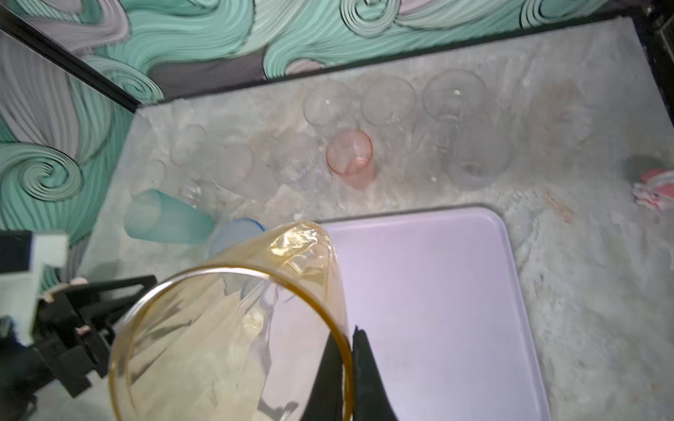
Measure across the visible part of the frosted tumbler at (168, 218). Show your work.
Physical span: about 7.5 cm
Endpoints: (165, 242), (172, 197)
Apparent span = sqrt((172 - 165)^2 + (242 - 197)^2) = 46 px
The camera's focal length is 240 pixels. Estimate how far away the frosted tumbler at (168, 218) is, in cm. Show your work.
Depth = focal length * physical span / apparent span = 240 * 7.5 / 46 = 39.1 cm
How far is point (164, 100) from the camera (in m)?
0.679
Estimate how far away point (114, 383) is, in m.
0.072
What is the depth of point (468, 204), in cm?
36.7
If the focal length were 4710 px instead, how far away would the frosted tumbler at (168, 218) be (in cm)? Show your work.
Depth = focal length * physical span / apparent span = 4710 * 7.5 / 46 = 767.9 cm
